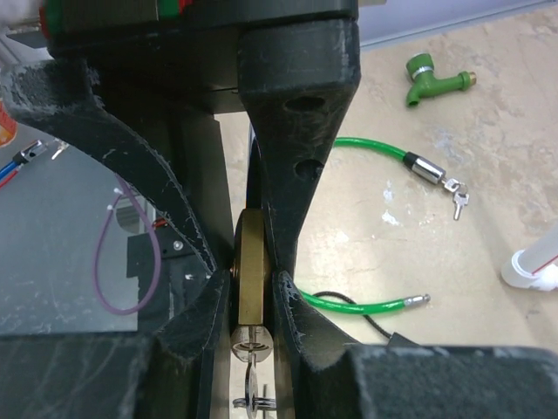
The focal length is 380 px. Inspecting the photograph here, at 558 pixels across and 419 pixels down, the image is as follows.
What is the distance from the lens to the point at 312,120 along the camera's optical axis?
8.4 cm

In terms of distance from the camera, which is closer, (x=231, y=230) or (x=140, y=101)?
(x=140, y=101)

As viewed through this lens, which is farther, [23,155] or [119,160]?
[23,155]

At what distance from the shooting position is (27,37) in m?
0.078

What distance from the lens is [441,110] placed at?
59.3cm

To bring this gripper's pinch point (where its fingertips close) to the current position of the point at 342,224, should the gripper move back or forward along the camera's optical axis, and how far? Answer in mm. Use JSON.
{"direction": "forward", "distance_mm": 381}

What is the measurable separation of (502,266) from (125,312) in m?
0.487

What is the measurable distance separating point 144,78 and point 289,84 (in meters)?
0.042

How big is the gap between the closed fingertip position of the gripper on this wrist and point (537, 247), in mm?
355

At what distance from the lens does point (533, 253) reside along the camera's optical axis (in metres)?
0.395

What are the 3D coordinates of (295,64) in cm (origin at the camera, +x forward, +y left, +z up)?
(6.9, -0.3, 2.6)

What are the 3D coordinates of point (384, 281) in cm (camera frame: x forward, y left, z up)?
(48.4, -13.3, -9.1)

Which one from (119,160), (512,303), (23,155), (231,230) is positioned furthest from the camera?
(23,155)

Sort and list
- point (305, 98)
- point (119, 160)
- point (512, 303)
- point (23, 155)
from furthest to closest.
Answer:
point (23, 155)
point (512, 303)
point (119, 160)
point (305, 98)

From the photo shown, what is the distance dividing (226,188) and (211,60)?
74 mm

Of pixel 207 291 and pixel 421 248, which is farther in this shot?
pixel 421 248

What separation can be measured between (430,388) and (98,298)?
567 millimetres

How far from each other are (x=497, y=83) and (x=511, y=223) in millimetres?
241

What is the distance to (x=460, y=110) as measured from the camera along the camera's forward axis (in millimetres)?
588

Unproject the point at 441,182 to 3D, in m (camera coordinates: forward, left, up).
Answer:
(0.535, -0.224, 0.037)

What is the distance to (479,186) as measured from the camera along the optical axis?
525 mm

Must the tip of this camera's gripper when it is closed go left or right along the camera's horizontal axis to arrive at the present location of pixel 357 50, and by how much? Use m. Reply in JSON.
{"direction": "right", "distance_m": 0.024}

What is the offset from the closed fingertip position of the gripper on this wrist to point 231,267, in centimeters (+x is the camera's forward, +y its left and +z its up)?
(0.2, 0.9, 0.5)

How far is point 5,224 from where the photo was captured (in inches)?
23.78

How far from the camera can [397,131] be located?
58.7 cm

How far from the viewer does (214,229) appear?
0.136 meters

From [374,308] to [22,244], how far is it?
543 millimetres
